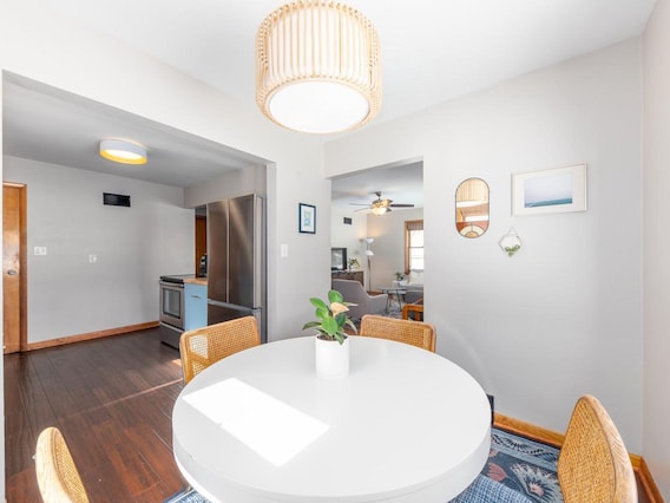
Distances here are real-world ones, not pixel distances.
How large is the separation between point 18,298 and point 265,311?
10.9 feet

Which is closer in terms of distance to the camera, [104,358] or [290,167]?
[290,167]

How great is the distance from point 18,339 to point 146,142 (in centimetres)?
294

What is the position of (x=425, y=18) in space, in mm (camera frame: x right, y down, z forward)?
(458, -1187, 1549)

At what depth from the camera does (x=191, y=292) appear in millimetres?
3535

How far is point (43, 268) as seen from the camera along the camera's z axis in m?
3.71

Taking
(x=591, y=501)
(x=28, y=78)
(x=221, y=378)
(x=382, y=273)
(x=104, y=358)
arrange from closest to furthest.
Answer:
(x=591, y=501)
(x=221, y=378)
(x=28, y=78)
(x=104, y=358)
(x=382, y=273)

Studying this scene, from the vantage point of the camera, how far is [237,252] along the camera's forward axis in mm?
2914

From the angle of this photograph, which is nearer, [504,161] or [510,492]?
[510,492]

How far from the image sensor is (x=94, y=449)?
1813 millimetres

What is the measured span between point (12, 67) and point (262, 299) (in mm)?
2074

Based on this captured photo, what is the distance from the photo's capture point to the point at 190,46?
1741mm

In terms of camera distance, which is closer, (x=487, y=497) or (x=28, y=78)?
(x=487, y=497)

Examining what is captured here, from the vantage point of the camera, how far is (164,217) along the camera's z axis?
4.86 m

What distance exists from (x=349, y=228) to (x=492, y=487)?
7.24 metres

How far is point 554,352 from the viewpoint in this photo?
1934mm

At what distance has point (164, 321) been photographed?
3.89 metres

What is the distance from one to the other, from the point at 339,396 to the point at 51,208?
4.69 metres

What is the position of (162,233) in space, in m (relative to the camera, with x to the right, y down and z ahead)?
(-2.80, -0.29, 4.83)

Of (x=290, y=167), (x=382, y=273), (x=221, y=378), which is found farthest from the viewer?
(x=382, y=273)

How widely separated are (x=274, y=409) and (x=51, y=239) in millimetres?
4532

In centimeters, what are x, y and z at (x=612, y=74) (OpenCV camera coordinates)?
(158, -101, 176)

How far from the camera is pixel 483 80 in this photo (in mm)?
2102
